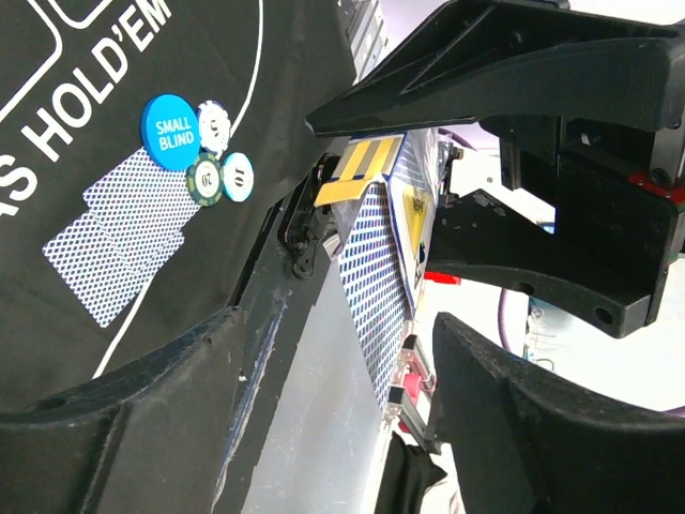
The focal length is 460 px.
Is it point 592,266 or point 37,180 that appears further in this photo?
point 37,180

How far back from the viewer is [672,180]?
14.7 centimetres

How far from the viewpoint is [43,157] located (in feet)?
0.776

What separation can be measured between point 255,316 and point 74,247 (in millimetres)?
197

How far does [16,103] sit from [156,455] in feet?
0.716

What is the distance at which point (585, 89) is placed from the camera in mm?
130

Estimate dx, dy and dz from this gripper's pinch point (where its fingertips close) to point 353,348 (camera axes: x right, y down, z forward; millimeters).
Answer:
(18, 111, 511)

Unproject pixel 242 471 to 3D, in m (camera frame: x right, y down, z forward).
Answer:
(-0.092, 0.198, 0.423)

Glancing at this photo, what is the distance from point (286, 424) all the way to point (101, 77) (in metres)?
0.373

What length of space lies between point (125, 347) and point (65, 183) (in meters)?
0.108

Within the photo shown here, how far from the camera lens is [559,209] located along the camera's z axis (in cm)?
19.4

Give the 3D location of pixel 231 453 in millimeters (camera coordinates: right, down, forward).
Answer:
(-98, 173, 405)

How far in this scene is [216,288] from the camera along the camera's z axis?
0.373 m

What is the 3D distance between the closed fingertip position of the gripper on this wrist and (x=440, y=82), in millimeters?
90

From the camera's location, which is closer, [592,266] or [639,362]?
[592,266]

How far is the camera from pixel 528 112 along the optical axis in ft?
0.479

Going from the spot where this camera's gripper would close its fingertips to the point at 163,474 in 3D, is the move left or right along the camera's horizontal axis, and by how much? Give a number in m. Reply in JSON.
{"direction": "left", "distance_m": 0.031}

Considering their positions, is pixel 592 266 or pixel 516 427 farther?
pixel 592 266

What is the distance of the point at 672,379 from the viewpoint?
2269 millimetres

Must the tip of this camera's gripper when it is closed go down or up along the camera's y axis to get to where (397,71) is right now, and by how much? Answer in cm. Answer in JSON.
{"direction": "up", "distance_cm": 9.2}

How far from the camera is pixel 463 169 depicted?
44.0 cm

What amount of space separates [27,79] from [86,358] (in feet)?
0.500

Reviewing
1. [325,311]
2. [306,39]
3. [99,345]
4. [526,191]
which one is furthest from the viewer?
[325,311]

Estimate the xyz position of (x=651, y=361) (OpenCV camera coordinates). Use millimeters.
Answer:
(1584, 535, 2342)

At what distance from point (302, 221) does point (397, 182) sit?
1.096 feet

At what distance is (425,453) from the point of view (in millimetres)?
1109

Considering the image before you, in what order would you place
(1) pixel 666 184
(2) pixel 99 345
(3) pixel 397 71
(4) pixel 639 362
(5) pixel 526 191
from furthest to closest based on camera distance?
(4) pixel 639 362
(2) pixel 99 345
(5) pixel 526 191
(3) pixel 397 71
(1) pixel 666 184
